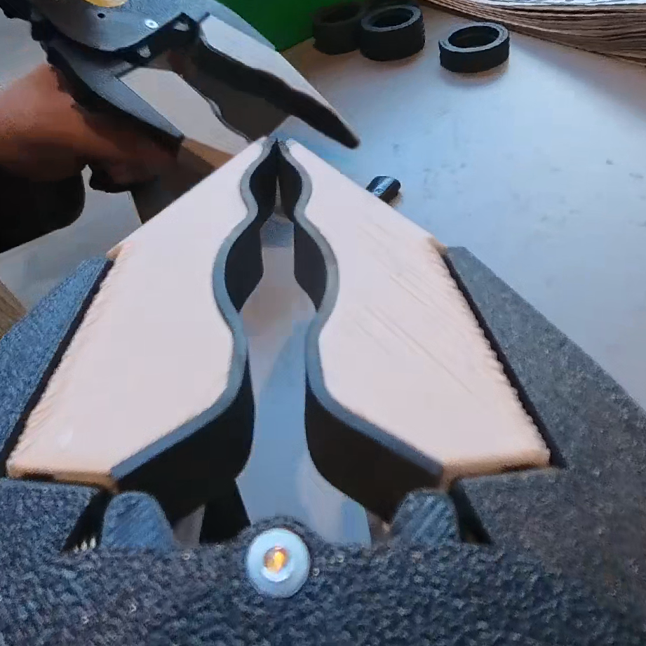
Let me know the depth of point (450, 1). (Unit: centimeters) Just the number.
38.4

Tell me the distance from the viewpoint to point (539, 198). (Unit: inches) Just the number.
10.2

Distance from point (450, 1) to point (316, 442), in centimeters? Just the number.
40.8

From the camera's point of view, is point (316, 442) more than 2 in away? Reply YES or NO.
YES

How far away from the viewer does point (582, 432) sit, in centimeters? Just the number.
7.5

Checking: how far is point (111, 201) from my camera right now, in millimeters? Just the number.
701

